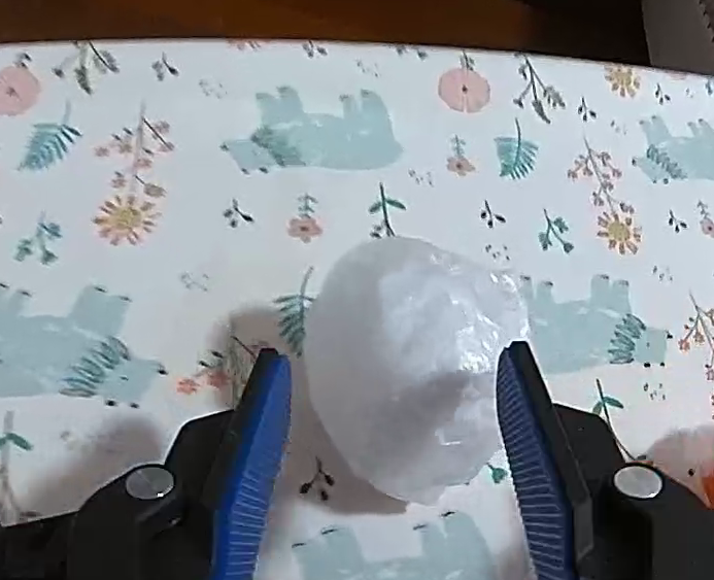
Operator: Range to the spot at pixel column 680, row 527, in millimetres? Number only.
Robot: 68
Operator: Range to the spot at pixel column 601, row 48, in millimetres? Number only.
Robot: 1155
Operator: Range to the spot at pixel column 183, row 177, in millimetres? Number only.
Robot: 212
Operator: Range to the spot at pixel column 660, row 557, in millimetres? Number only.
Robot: 64
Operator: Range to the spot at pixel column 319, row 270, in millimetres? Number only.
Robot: 204
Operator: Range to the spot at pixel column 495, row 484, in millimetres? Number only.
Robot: 175
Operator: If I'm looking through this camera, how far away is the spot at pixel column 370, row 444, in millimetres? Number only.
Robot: 146
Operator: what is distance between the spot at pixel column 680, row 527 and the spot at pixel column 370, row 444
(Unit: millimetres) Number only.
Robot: 86
